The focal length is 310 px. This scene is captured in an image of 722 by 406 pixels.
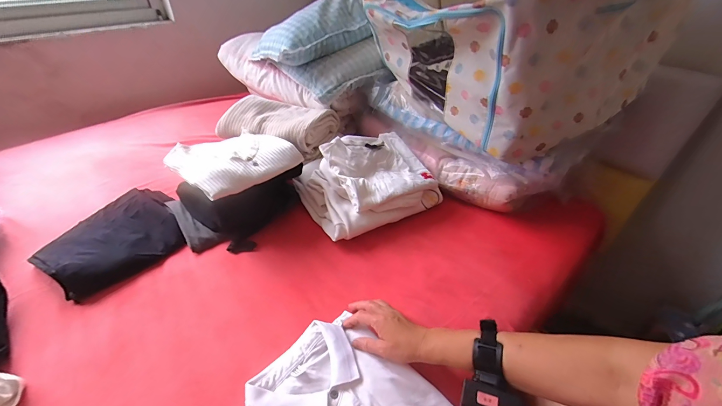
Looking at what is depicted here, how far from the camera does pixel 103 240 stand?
2.014 ft

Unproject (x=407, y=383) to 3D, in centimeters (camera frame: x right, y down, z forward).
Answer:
(7.0, 27.0, 45.9)

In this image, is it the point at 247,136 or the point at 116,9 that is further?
the point at 116,9

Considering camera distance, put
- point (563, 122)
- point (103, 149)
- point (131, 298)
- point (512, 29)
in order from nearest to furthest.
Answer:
point (512, 29) → point (131, 298) → point (563, 122) → point (103, 149)

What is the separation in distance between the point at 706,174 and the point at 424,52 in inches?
32.33

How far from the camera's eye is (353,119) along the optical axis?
102.4cm

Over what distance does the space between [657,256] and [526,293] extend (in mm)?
716

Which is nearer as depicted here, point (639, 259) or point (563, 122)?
point (563, 122)

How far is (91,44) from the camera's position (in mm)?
1072

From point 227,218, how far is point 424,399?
0.495 meters

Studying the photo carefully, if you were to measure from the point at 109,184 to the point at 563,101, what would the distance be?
1103 millimetres

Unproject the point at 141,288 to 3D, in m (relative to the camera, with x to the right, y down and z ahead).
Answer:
(-0.415, 0.162, 0.578)

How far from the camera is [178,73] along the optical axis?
1361 mm

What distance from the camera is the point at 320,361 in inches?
18.88

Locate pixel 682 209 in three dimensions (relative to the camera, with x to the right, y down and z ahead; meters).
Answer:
(0.921, 0.018, 0.877)

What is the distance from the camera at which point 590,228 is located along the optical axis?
2.283 feet

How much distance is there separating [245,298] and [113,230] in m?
0.323

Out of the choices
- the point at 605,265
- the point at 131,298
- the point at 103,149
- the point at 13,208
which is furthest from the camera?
the point at 605,265

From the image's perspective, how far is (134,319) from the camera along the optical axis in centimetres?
53.3

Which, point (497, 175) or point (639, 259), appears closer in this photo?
point (497, 175)

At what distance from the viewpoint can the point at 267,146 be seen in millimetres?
686

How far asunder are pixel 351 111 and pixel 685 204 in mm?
998

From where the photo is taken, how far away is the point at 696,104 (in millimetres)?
700
